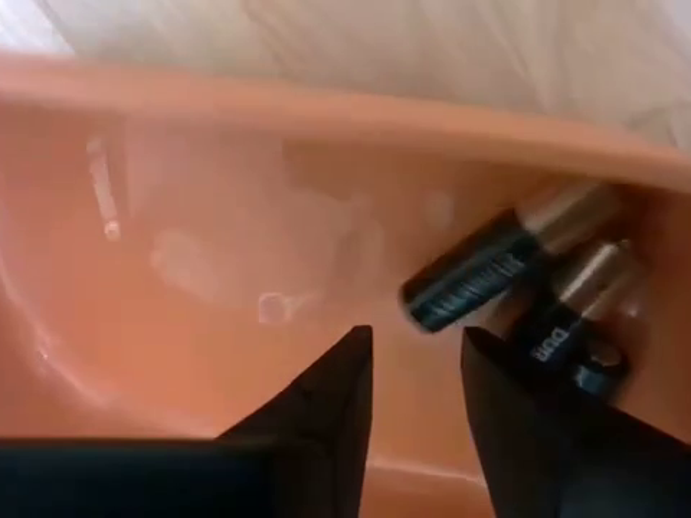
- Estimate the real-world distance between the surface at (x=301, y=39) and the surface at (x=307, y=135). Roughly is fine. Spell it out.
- two centimetres
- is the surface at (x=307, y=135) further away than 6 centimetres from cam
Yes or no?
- yes
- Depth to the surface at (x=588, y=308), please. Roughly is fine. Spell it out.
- ten centimetres
